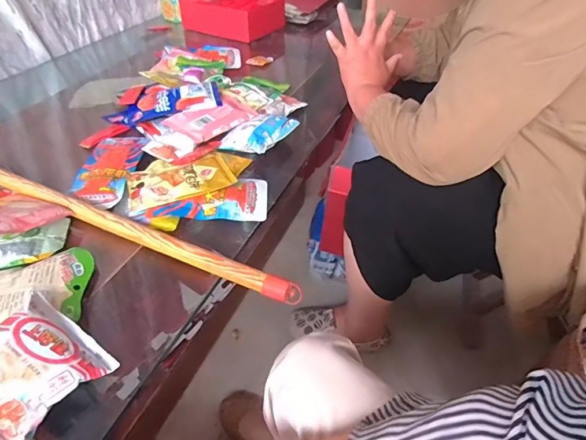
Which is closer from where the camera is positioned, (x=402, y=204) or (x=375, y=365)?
(x=402, y=204)

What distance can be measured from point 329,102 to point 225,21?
1.347 feet

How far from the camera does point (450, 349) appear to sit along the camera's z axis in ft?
3.114

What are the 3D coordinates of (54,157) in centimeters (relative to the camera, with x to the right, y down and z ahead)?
(-64.8, -16.9, 105.8)

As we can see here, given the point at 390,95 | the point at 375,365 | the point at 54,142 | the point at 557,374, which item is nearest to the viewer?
the point at 557,374

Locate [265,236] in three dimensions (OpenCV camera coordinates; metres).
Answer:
(-0.074, 0.045, 1.067)

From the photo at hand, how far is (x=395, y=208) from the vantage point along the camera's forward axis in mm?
615

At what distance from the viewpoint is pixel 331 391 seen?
37.0 centimetres

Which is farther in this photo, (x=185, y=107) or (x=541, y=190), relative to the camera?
(x=185, y=107)

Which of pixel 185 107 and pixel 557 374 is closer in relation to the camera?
pixel 557 374

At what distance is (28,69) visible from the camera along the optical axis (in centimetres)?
95.3

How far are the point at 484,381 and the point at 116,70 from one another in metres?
1.321

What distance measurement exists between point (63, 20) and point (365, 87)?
81.8 cm

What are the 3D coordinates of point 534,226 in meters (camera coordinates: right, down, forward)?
(0.359, 0.009, 0.580)

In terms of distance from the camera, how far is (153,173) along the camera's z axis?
1.996 ft

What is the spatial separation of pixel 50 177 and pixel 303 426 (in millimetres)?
1010

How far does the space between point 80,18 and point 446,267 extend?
1.106 m

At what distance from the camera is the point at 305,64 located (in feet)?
4.232

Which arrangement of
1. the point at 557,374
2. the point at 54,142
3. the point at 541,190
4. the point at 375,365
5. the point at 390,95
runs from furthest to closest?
the point at 54,142 > the point at 375,365 > the point at 390,95 > the point at 541,190 > the point at 557,374

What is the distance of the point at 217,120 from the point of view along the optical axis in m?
0.679

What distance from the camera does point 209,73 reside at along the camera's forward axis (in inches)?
35.86

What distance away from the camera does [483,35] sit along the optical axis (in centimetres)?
47.0

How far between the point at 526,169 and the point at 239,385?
2.345ft
